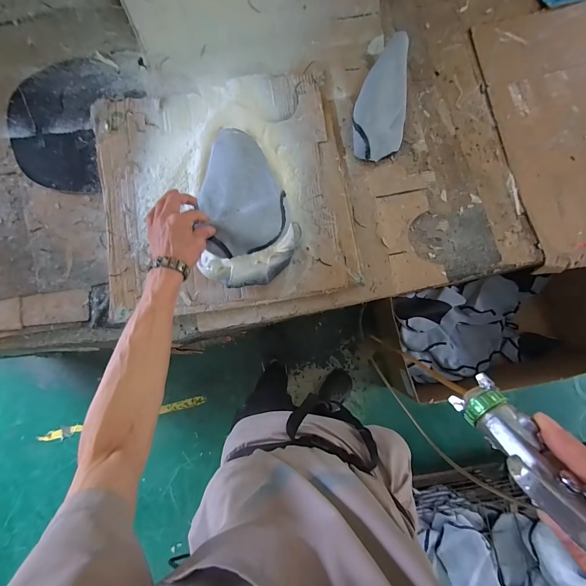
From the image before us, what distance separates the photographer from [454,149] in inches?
30.83

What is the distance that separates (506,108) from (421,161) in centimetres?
31.0

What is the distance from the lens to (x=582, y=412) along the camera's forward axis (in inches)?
53.36

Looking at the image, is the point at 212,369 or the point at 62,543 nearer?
the point at 62,543

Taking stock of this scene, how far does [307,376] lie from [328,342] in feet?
0.615

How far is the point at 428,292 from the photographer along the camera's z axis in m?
1.318

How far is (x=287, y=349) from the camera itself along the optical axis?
4.566 ft

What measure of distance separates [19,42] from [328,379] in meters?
1.455

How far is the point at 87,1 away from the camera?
0.762 m

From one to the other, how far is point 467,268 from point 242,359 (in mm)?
1000

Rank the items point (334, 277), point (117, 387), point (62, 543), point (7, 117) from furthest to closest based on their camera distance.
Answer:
point (7, 117), point (334, 277), point (117, 387), point (62, 543)

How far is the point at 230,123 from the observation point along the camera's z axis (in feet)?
2.311

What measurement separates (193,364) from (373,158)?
1.183 meters

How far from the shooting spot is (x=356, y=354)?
1417 millimetres

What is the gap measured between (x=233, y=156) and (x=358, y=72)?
0.432 meters

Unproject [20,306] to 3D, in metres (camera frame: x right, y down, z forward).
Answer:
(-0.646, 0.032, 0.710)

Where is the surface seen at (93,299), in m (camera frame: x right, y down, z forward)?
(-0.481, 0.015, 0.723)

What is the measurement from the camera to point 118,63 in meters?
0.766

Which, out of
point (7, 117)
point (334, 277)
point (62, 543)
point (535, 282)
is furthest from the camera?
point (535, 282)

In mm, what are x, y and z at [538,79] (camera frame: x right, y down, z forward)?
(673, -585, 821)

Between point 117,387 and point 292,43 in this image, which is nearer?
point 117,387

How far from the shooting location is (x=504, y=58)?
831 mm

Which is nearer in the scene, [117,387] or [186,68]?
[117,387]
